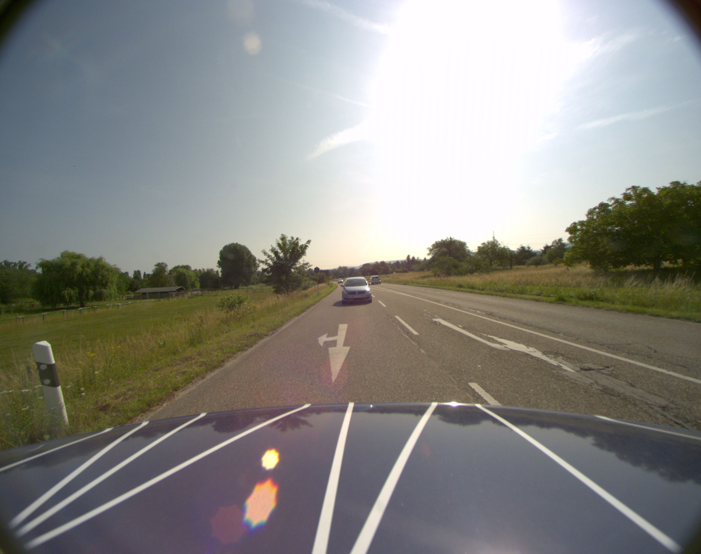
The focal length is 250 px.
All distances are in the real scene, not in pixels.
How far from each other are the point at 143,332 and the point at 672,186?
45.2 meters

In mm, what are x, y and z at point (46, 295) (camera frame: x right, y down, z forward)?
(-68054, 3531, 54846)

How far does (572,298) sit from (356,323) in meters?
10.6

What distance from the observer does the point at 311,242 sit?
24928mm

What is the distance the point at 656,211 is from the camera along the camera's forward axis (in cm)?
1802

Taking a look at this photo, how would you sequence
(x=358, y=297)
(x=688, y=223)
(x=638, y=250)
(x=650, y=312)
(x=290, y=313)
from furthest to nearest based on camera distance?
(x=688, y=223), (x=638, y=250), (x=358, y=297), (x=290, y=313), (x=650, y=312)

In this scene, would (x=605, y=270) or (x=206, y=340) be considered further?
(x=605, y=270)

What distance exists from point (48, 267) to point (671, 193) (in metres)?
99.9

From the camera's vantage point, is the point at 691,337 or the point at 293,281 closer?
the point at 691,337

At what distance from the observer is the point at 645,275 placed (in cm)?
1913

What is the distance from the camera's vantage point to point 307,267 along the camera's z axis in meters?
27.0

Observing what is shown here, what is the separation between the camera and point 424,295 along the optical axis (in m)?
18.2

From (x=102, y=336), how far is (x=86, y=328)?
28.5 ft

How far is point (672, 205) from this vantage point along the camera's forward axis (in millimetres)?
17111

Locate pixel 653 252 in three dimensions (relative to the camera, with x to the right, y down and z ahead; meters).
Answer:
(21.62, -1.96, 17.66)

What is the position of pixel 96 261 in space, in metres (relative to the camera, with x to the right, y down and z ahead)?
(-64.28, -4.49, 62.09)

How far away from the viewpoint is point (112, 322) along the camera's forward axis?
2866 centimetres

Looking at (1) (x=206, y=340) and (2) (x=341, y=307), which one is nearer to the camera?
(1) (x=206, y=340)

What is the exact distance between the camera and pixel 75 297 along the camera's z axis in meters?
55.2

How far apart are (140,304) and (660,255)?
3154 inches

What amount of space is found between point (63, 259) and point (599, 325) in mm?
86217

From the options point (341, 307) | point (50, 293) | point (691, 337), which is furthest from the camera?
point (50, 293)

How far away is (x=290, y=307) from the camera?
54.2 ft
